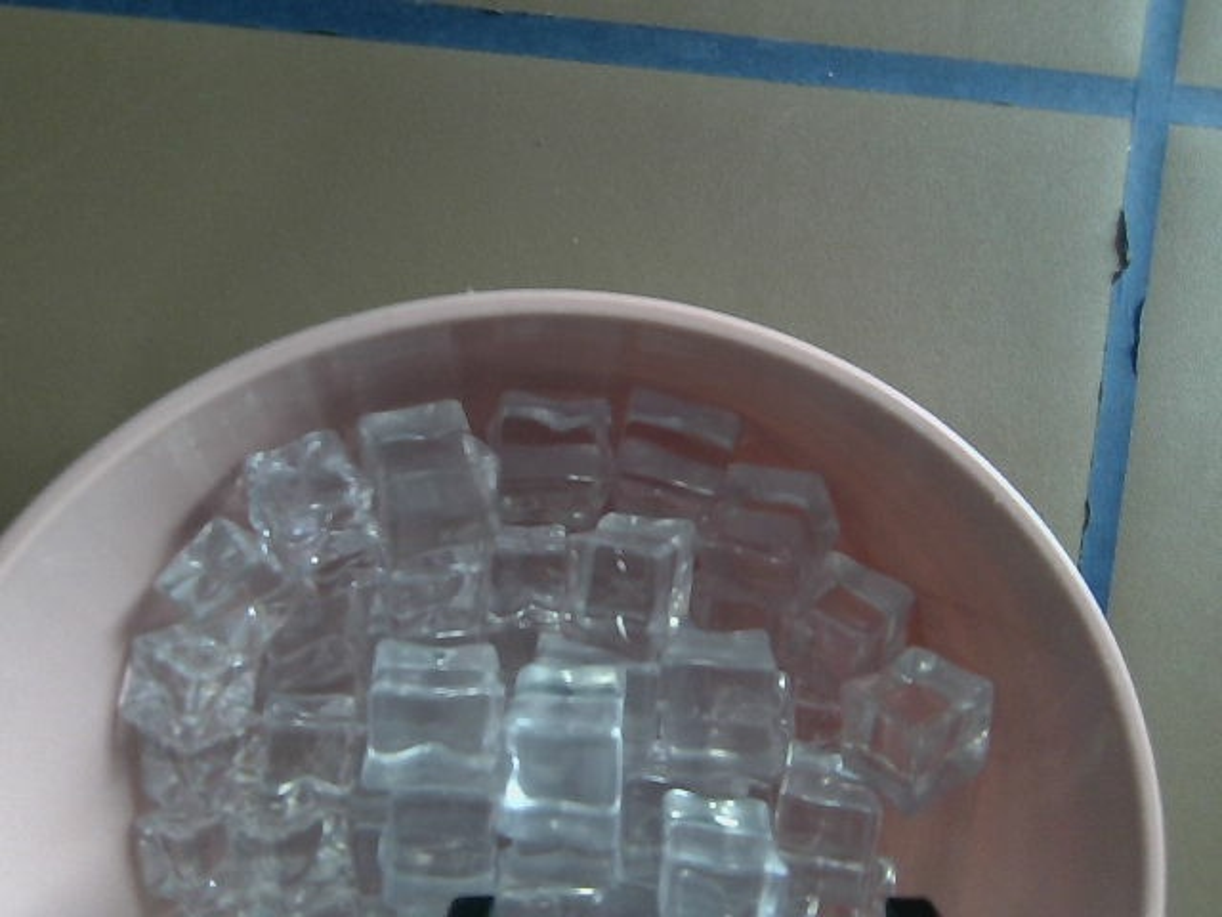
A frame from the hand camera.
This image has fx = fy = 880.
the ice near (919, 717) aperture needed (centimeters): 3.3
